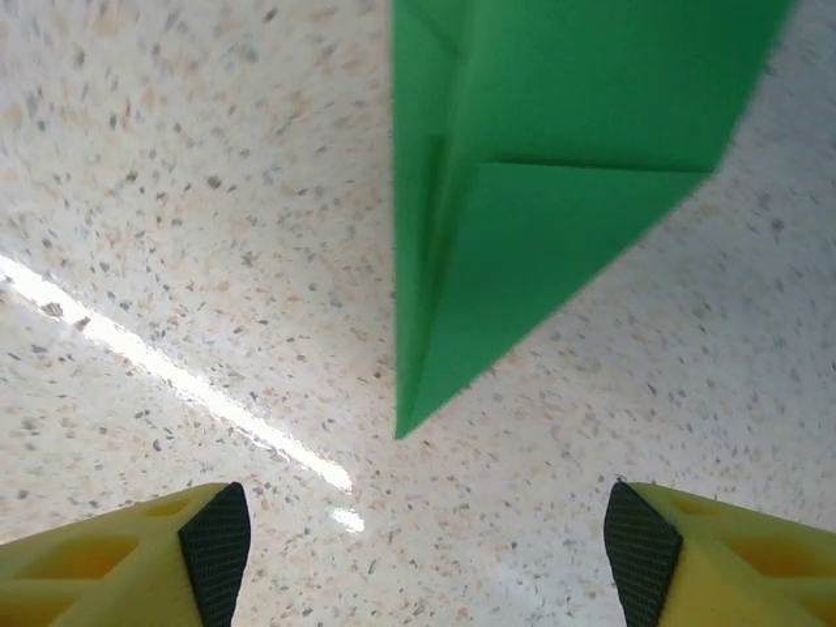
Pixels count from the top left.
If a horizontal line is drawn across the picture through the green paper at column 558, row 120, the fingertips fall below it.
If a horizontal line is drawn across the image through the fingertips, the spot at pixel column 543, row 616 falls below it.
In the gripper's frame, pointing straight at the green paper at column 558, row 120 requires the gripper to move up.
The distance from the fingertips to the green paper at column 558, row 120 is 9.8 cm.
